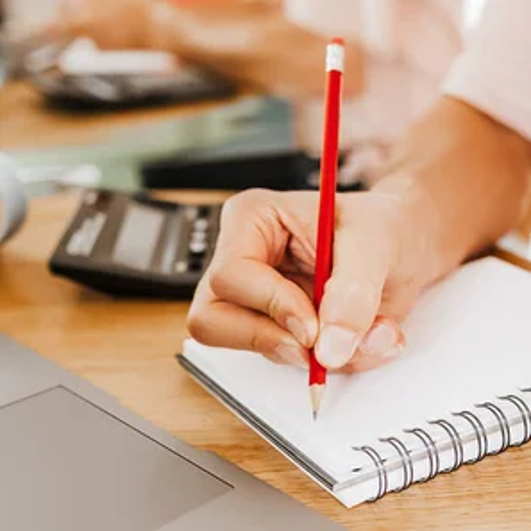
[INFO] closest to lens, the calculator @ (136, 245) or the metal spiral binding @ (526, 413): The metal spiral binding.
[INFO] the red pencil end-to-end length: 17 centimetres.
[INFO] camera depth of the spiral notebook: 69 centimetres.
